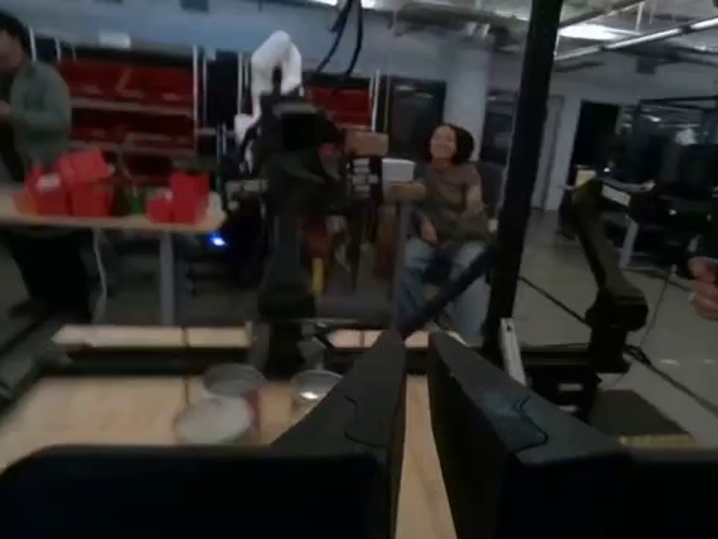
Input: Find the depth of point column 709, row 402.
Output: 8.5 ft
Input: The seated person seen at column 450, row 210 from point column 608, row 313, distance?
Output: 6.2 ft
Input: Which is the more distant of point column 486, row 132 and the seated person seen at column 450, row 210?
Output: point column 486, row 132
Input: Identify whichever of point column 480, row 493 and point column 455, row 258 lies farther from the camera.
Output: point column 455, row 258
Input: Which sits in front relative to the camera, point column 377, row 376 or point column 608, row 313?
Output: point column 377, row 376
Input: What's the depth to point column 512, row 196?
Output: 2.5 ft
